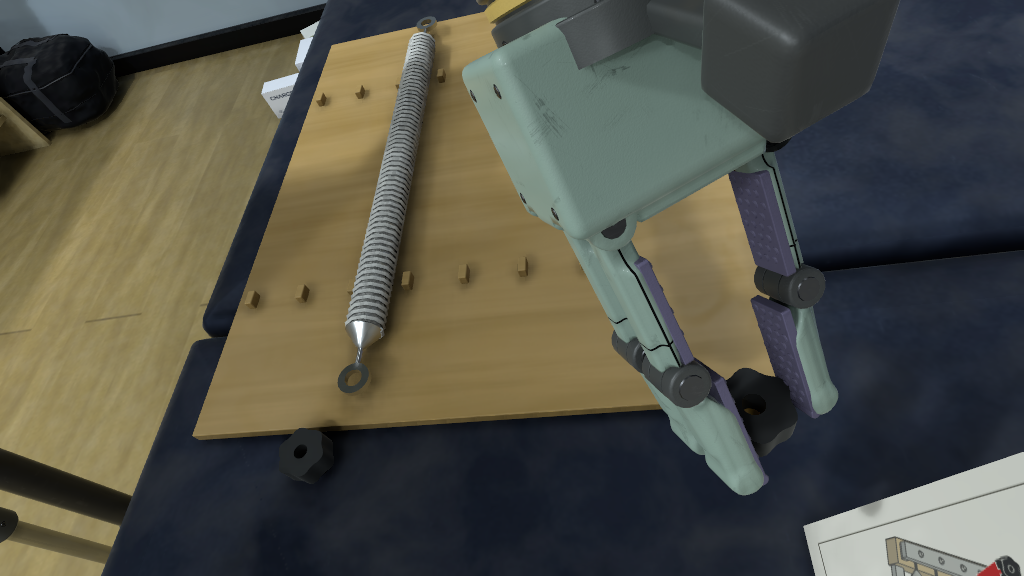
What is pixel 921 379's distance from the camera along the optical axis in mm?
310

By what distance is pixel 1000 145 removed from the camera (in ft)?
1.250

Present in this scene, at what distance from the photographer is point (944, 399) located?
0.302m

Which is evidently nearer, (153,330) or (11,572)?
(11,572)

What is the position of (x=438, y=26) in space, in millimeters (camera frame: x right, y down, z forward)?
(-77, -275, 619)

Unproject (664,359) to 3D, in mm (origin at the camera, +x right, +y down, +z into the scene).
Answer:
(48, 22, 184)

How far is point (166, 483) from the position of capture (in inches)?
15.16

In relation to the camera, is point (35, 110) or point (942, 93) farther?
point (35, 110)

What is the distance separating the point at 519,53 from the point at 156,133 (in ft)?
7.788

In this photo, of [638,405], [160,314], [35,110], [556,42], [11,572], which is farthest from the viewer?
[35,110]

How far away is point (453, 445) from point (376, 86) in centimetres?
38.5

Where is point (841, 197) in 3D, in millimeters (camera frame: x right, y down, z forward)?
(217, -60, 387)

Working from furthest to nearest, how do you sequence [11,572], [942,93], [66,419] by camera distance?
[66,419] → [11,572] → [942,93]

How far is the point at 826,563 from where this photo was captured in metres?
0.263

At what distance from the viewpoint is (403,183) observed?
0.461 m

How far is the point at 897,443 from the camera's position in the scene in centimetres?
29.5

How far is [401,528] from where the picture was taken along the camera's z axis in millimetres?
331

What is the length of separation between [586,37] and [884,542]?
0.230 meters

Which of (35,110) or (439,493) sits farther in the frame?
(35,110)

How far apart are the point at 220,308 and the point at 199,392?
0.250ft

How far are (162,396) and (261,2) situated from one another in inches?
60.96

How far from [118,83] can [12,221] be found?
695 mm

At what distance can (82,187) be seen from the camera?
2000 millimetres
